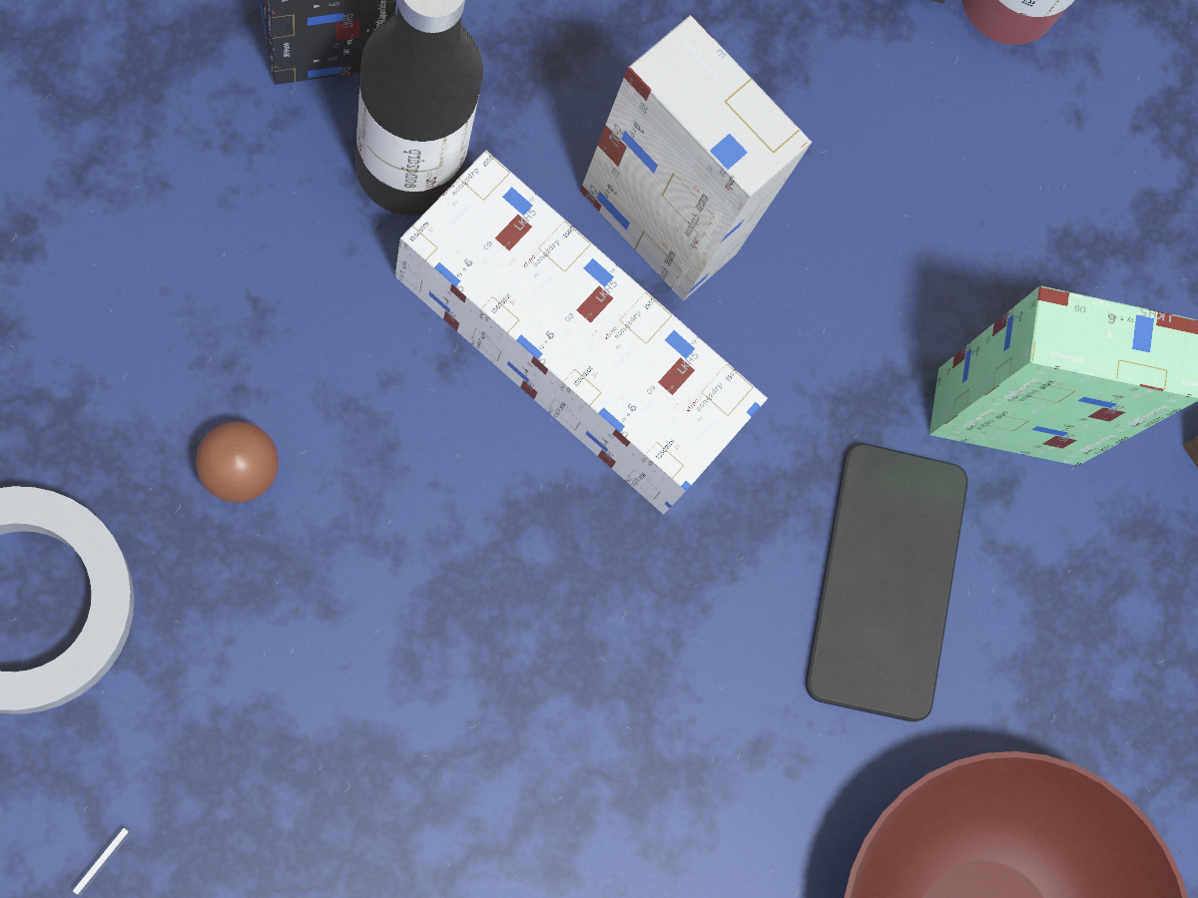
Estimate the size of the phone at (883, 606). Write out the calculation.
Physical size: about 14.6 cm
Edges: (865, 711), (910, 454)
Size in pixels = sqrt((910 - 865)^2 + (711 - 454)^2) = 261 px
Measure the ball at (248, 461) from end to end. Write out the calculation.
Physical size: about 4.2 cm
Edges: (196, 461), (278, 461)
Size in pixels = 278 - 196 = 82 px
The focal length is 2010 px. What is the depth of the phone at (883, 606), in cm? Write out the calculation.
Depth = focal length * physical size / size in pixels = 2010 * 14.6 / 261 = 112.4 cm
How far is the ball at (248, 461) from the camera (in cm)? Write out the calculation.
Depth = focal length * physical size / size in pixels = 2010 * 4.2 / 82 = 103.0 cm
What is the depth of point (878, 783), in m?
1.086
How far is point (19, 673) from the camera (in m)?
1.012
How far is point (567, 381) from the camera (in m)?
1.036
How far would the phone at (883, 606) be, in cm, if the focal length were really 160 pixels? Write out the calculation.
Depth = focal length * physical size / size in pixels = 160 * 14.6 / 261 = 9.0 cm
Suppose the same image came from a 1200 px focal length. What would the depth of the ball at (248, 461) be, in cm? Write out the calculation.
Depth = focal length * physical size / size in pixels = 1200 * 4.2 / 82 = 61.5 cm
